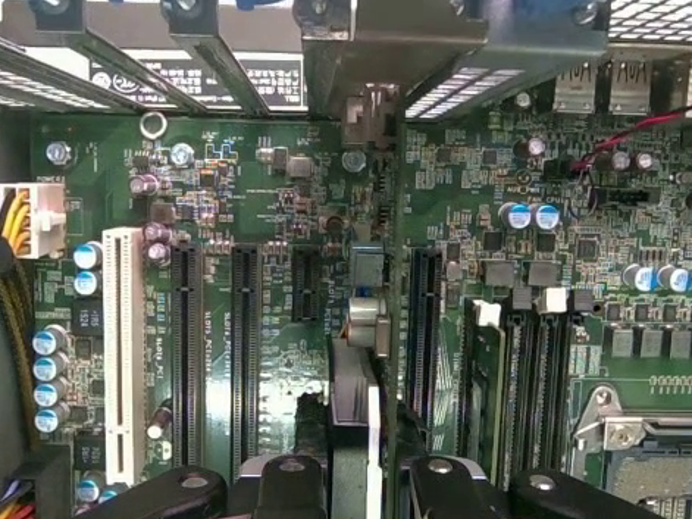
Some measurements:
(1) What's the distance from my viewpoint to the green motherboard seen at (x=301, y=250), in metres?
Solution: around 0.197 m
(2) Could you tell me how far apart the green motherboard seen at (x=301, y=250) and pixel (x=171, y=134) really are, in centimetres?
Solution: around 5.9 cm
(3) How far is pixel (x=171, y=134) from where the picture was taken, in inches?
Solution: around 7.6 in
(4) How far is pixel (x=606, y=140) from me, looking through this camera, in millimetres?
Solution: around 198 mm
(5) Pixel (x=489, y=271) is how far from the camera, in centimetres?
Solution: around 20.2 cm
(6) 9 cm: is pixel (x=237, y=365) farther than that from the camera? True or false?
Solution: true
